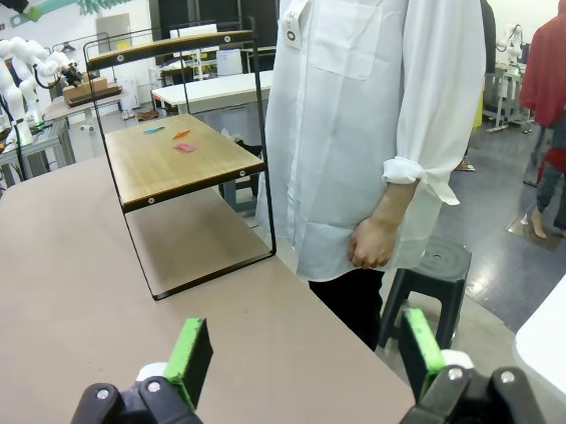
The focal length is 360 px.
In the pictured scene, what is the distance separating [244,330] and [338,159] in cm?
35.8

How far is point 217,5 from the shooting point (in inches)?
232.38

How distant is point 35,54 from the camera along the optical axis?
2.032 m

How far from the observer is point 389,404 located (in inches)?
13.13

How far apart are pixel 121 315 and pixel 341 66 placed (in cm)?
52.9

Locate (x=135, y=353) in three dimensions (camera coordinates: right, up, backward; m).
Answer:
(-0.189, -0.180, -0.411)

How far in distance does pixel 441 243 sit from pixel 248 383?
112.7 centimetres

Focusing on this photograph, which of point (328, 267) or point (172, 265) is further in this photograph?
point (328, 267)

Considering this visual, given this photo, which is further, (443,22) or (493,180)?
(493,180)

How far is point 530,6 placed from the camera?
378.9 centimetres

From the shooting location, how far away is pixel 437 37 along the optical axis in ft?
1.583

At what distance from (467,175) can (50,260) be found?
9.351 feet

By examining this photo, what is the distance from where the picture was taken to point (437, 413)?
0.245 ft

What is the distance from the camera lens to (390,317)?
127.5 cm

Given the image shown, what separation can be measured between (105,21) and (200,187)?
6.236 metres

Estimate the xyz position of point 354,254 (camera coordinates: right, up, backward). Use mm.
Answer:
(140, -84, -696)

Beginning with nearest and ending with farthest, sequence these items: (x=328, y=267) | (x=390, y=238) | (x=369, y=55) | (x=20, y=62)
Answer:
1. (x=369, y=55)
2. (x=390, y=238)
3. (x=328, y=267)
4. (x=20, y=62)

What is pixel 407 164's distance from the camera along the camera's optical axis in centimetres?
58.5

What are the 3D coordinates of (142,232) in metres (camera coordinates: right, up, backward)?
(-0.273, -0.039, -0.666)

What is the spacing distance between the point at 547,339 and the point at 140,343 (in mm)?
546

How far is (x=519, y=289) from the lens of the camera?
148.3cm

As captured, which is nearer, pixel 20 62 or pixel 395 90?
pixel 395 90

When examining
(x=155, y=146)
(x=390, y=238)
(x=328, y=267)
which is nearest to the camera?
(x=155, y=146)
